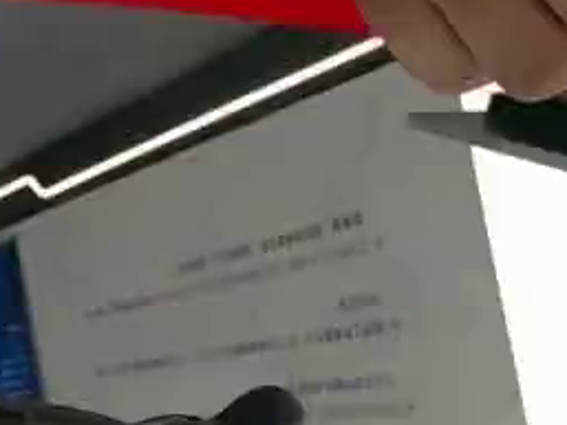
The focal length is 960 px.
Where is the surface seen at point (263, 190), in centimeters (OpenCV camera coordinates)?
(-6.3, -8.4, 382.6)

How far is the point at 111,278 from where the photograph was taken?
4.559m

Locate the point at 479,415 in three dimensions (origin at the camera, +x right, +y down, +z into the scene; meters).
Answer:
(0.659, 0.678, 3.111)

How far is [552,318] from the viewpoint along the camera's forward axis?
10.460ft

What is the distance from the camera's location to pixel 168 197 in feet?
13.926

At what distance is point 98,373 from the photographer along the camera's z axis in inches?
183.92

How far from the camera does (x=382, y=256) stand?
3.385 metres

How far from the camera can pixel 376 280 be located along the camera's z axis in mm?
3409

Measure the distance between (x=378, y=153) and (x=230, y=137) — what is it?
78.9 cm

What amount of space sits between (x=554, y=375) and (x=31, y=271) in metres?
2.903

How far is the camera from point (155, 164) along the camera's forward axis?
14.114 feet

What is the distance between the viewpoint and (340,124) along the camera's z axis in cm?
352.4

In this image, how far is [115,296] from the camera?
454.6 centimetres

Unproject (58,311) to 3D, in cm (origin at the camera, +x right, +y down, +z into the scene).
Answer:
(-108.7, 49.6, 488.4)
